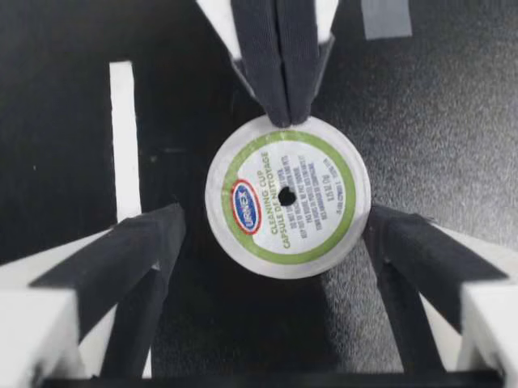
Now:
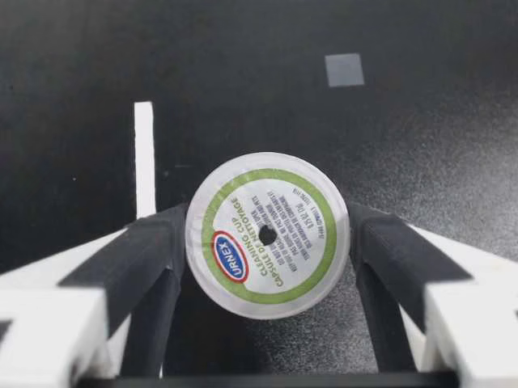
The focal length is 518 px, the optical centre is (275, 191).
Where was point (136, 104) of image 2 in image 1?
[111, 66]
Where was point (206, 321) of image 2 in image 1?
[209, 350]
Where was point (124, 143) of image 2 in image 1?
[97, 119]
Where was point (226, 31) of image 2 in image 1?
out of view
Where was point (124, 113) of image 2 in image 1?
[96, 78]
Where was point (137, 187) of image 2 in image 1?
[117, 177]
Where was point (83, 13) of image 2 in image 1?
out of view
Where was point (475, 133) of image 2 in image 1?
out of view
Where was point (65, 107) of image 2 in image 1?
[18, 70]
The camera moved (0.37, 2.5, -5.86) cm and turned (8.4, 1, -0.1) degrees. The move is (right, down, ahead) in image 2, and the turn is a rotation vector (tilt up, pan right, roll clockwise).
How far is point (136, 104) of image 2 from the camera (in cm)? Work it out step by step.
In image 1: (111, 66)
Lens distortion: small
Without the rotation = (111, 66) rotated by (-8.4, -1, 0.1) degrees = (105, 143)
Disparity in y = 143 - 104 = 39 px
Pixels from centre = 143 - 191 = -48 px
Depth = (focal length * move down - pixels from centre * move ahead) / disparity = (518 * 2.5 - (-48) * (-5.86)) / 39 = (1295 - 281.28) / 39 = 1013.72 / 39 = 26.0 cm
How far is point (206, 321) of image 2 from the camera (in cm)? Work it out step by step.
In image 1: (209, 350)
Lens distortion: small
Without the rotation = (209, 350) rotated by (-8.4, -1, 0.1) degrees = (195, 438)
Disparity in y = 438 - 321 = 117 px
Pixels from centre = 438 - 191 = 247 px
Depth = (focal length * move down - pixels from centre * move ahead) / disparity = (518 * 2.5 - 247 * (-5.86)) / 117 = (1295 - (-1447.42)) / 117 = 2742.42 / 117 = 23.4 cm
